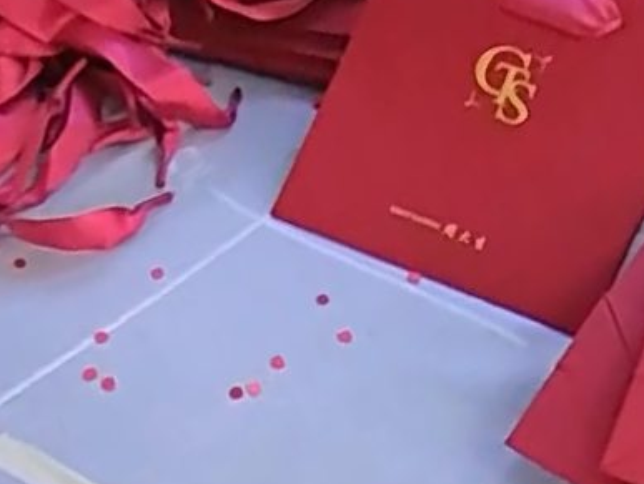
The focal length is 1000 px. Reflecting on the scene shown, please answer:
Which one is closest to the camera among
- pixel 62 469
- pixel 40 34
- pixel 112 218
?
pixel 62 469

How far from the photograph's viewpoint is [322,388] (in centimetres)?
36.9

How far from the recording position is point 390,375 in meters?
0.375

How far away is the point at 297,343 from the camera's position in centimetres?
38.2

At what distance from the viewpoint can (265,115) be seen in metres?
0.484

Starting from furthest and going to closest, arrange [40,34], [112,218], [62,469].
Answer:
[40,34]
[112,218]
[62,469]

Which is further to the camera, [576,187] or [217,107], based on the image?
[217,107]

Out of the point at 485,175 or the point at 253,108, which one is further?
the point at 253,108

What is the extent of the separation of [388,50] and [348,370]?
14.6 cm

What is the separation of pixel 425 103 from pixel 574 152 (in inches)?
2.57

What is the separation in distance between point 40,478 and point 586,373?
0.188 metres

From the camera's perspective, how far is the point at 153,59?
456 millimetres

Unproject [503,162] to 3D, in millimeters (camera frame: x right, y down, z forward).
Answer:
(75, -33, 422)

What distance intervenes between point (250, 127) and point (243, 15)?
0.181ft

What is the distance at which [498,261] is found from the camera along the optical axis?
0.412 meters

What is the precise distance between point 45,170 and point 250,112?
0.106 metres

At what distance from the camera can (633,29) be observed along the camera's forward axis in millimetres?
422

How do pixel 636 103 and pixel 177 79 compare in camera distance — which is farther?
pixel 177 79

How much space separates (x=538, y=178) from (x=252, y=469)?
17.0cm

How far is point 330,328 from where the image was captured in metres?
0.390

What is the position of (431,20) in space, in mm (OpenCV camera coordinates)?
(47, -95, 437)

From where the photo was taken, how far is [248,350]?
37.5 cm

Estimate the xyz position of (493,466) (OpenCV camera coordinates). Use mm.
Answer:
(60, 79, 351)
